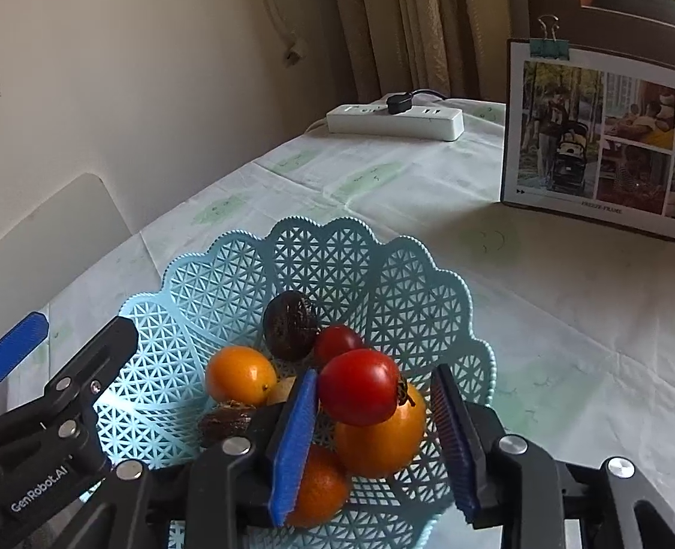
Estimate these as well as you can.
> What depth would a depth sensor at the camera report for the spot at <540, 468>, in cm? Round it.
~6cm.
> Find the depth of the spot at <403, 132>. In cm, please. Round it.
~43cm.
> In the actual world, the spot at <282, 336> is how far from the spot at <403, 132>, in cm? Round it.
~33cm.
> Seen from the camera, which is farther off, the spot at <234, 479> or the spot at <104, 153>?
The spot at <104, 153>.
